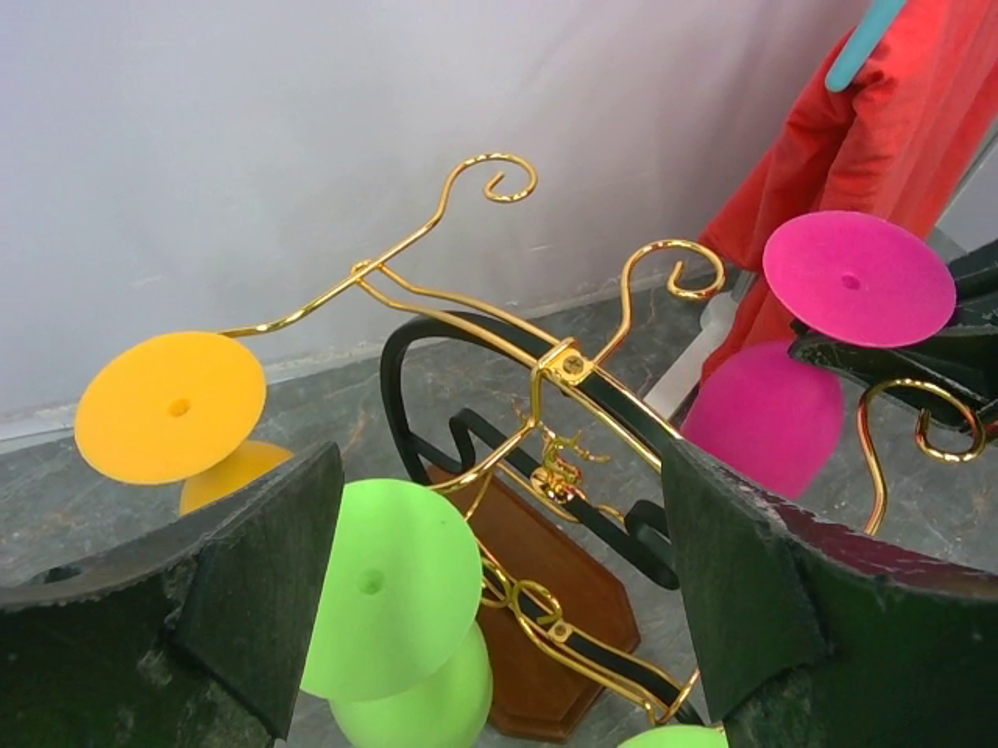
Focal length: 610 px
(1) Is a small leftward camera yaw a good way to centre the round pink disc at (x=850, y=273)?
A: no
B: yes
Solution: A: no
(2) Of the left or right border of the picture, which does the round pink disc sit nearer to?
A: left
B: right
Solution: B: right
